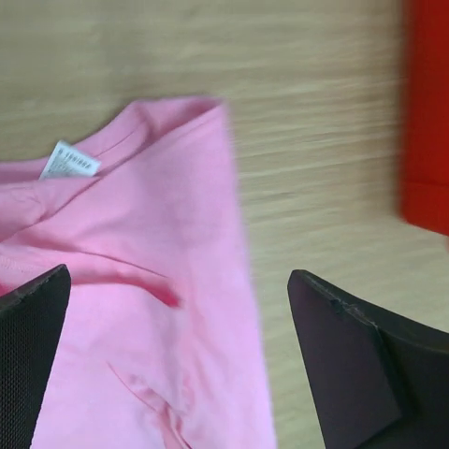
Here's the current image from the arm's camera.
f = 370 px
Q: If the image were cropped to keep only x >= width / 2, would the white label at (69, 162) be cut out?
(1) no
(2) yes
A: 2
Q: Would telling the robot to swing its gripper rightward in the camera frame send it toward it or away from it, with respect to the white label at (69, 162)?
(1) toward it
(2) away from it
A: 2
